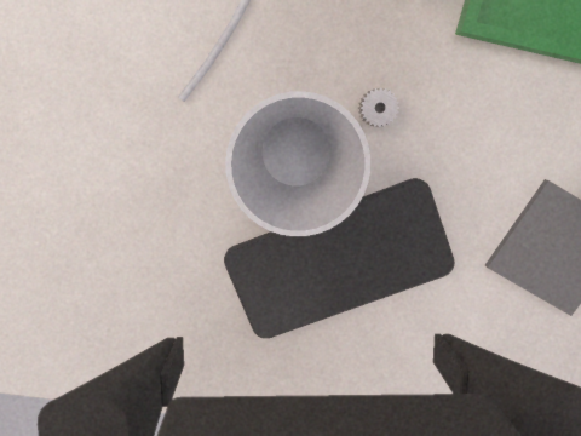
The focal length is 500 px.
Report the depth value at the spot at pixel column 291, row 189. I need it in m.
0.337 m

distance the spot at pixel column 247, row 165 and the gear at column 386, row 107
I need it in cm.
9.9 cm

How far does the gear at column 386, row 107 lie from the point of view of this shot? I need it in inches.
12.8 in

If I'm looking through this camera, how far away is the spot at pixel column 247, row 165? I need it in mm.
296 mm

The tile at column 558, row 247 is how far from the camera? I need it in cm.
35.3 cm

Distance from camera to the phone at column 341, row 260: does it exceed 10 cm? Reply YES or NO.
YES

